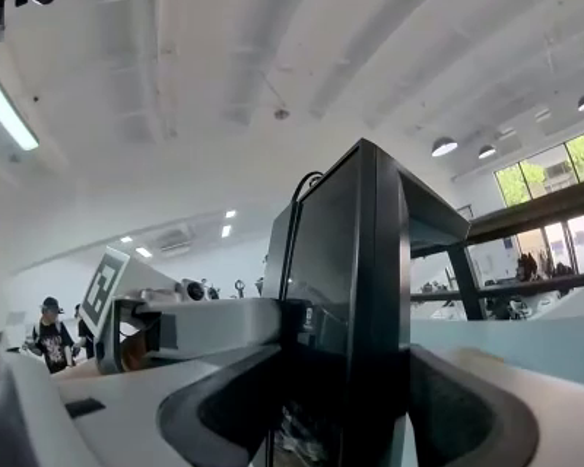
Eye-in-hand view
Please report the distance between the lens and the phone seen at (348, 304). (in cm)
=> Approximately 9cm
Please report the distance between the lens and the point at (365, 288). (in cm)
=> Approximately 9cm
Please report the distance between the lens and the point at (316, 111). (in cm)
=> Approximately 388cm
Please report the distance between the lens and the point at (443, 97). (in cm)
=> Approximately 357cm
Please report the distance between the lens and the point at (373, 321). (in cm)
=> Approximately 9cm
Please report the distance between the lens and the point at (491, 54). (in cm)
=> Approximately 236cm
